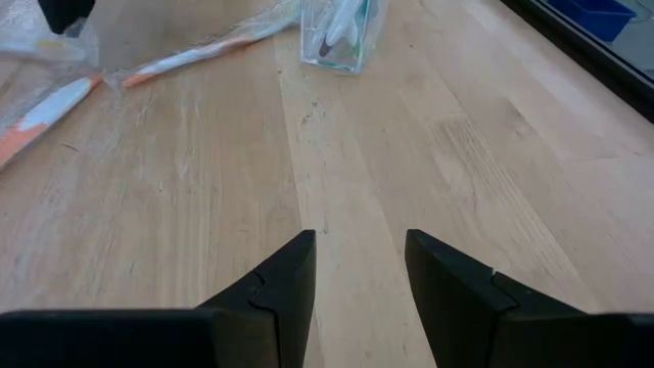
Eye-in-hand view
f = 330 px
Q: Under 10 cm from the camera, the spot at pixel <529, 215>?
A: no
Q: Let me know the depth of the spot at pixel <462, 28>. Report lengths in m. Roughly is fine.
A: Around 0.36 m.
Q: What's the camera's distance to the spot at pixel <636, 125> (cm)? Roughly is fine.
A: Roughly 27 cm from the viewpoint.
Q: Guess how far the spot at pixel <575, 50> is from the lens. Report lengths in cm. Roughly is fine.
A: 33 cm.
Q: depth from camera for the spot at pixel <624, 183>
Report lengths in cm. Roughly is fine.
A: Somewhere near 22 cm.
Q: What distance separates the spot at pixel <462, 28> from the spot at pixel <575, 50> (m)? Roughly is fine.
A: ~0.11 m
